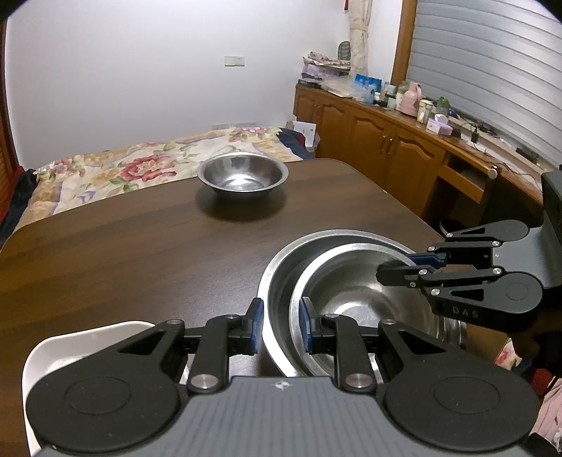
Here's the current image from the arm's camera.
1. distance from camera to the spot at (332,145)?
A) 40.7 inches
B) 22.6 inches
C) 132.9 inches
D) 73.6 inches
D
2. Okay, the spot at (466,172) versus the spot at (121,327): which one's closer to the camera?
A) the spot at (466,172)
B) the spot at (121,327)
B
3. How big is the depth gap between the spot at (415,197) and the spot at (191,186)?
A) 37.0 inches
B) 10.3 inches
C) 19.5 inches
A
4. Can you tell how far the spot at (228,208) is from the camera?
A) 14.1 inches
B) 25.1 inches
A
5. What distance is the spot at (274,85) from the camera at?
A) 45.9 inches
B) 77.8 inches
B
